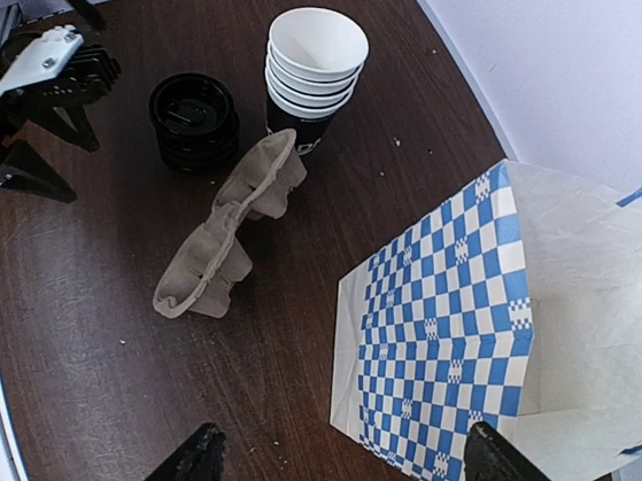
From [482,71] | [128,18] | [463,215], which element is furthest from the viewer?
[482,71]

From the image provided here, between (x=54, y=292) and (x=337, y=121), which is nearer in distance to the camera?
(x=54, y=292)

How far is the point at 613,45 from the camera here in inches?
13.38

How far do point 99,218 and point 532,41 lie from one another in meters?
0.611

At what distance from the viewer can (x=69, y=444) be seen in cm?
30.0

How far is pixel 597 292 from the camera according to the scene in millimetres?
340

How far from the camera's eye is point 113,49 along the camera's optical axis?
446 millimetres

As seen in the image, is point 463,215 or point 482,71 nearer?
point 463,215

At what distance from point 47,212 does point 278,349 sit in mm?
300

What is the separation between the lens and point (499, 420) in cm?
12.8

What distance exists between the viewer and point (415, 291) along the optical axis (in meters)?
0.221

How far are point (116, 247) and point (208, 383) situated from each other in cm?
17.0

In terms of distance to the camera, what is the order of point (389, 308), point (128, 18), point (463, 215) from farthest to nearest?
1. point (128, 18)
2. point (389, 308)
3. point (463, 215)

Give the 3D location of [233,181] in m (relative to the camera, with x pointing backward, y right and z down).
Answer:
(-0.409, -0.094, -0.063)

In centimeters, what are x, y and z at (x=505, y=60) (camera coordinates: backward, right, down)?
(-51.2, 28.4, -28.0)

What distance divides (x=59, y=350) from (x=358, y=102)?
1.526ft

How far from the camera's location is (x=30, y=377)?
310 mm

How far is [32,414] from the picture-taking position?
0.299 m

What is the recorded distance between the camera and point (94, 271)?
0.360 m

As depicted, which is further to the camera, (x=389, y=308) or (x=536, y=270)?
(x=536, y=270)

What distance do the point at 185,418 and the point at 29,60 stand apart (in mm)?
327

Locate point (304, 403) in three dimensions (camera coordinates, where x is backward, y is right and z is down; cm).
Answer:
(-36.6, -1.7, 16.2)

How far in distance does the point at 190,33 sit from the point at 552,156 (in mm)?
548
